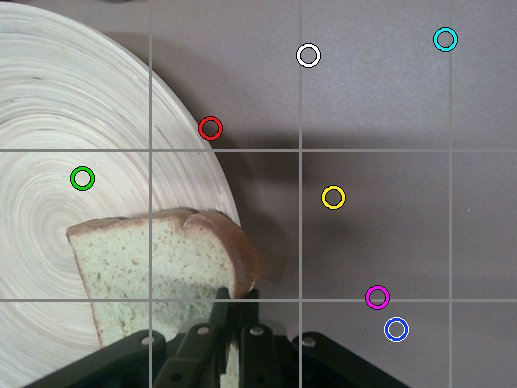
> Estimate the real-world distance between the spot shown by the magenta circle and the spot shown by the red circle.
about 153 mm
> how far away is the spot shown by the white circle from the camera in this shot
about 177 mm
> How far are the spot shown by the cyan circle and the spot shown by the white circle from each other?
about 70 mm
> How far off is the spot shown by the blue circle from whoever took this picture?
about 203 mm
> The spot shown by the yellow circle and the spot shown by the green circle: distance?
about 174 mm
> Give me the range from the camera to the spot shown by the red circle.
about 201 mm
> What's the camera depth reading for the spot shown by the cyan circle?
about 159 mm
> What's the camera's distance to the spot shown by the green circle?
about 219 mm
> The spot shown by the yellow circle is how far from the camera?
about 193 mm
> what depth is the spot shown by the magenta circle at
about 201 mm
